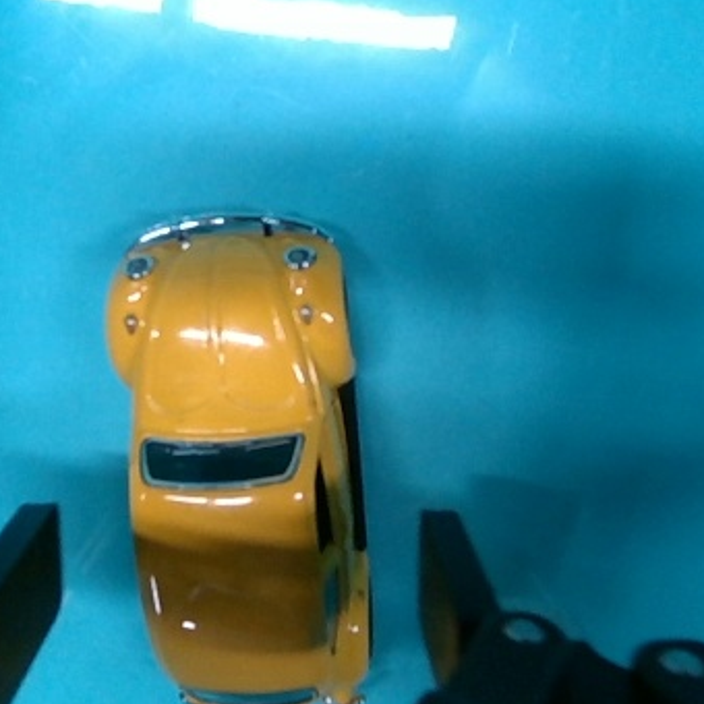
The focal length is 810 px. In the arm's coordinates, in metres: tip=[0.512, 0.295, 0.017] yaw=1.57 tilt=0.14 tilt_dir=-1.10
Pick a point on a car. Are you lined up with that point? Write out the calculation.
Car: pixel (230, 346)
Where the gripper would land: (239, 571)
Offset right in the image ≈ 0.002 m
Offset up in the image ≈ 0.051 m
Image right, in the arm's axes = (cos(yaw), sin(yaw)) = (cos(1.57), sin(1.57)) = (0.001, 1.000)
Image up, in the arm's axes = (-sin(yaw), cos(yaw)) = (-1.000, 0.001)
Move = offset right · image right + offset up · image up = 0.002 · (0.001, 1.000) + 0.051 · (-1.000, 0.001) = (-0.051, 0.002) m
Target = tip + move = (0.512, 0.295) + (-0.051, 0.002) = (0.461, 0.297) m
Distance to move = √((-0.051)² + 0.002²) = 0.051 m
Lined up (within 0.02 m)? 0.051 ≥ 0.02, so no
